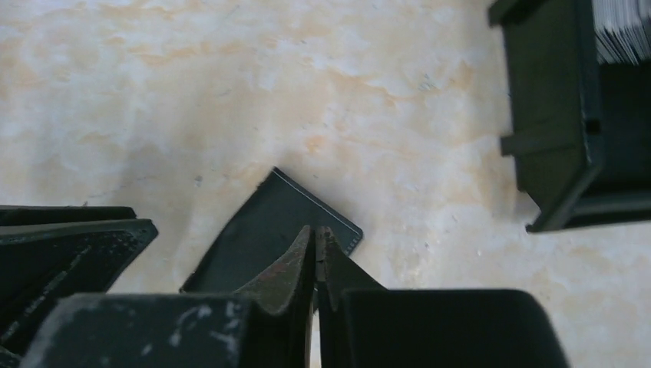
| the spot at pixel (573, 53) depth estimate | 16cm |
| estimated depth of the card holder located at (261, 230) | 22cm |
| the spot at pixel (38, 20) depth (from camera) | 23cm |
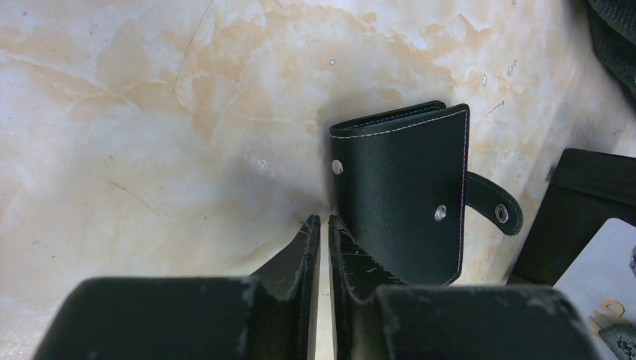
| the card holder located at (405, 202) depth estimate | 15cm |
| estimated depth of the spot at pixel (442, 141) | 15cm |
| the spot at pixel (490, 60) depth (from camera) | 18cm |
